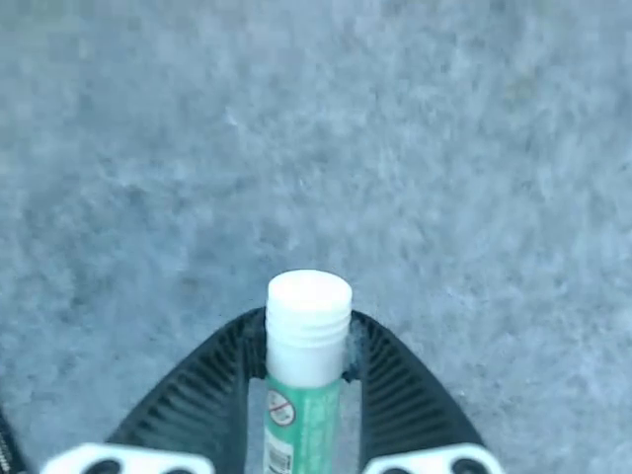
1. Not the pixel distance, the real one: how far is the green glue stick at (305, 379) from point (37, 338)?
138 mm
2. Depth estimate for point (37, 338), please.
186 mm
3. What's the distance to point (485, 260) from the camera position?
149 mm
